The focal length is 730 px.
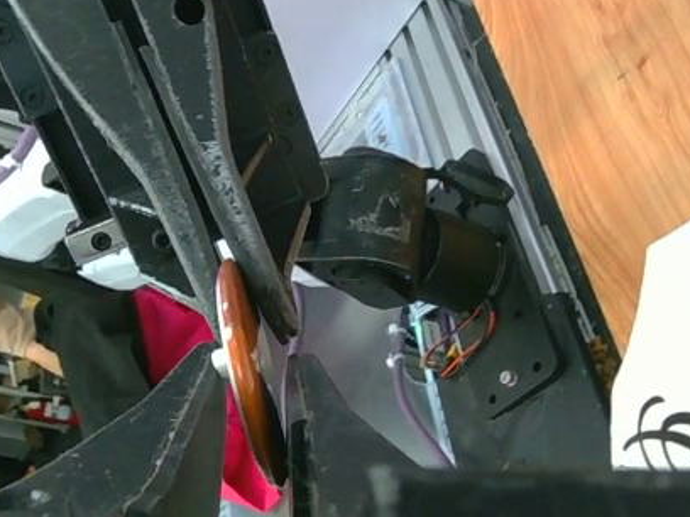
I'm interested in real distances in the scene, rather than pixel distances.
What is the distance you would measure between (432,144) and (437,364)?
0.20 meters

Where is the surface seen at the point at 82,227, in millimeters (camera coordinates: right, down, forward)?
(-78, -9, 210)

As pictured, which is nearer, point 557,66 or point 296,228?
point 296,228

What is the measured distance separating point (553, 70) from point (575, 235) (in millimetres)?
131

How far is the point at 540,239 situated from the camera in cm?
48.9

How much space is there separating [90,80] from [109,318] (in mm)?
603

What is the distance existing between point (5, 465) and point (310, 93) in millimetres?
4553

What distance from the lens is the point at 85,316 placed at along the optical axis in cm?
72.4

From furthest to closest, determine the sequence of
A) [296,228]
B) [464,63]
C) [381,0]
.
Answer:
[381,0], [464,63], [296,228]

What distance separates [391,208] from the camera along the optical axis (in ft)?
1.39

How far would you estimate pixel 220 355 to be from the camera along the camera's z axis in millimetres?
131

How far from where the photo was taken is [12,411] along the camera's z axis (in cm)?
446.3

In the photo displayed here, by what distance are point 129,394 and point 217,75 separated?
0.62 meters

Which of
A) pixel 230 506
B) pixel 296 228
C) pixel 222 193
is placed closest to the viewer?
pixel 222 193

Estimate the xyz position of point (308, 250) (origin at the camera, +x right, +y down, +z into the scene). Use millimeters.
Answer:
(-22, -4, 430)

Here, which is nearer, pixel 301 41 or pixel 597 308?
pixel 597 308

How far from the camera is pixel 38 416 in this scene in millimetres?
4537

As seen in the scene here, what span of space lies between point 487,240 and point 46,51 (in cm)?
36.3

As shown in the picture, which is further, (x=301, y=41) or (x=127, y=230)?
(x=301, y=41)

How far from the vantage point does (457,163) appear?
526 millimetres

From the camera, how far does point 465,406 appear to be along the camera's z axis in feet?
1.63

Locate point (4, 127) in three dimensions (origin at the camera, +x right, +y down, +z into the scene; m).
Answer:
(-0.338, -0.130, 0.694)

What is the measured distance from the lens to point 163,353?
76.1 cm
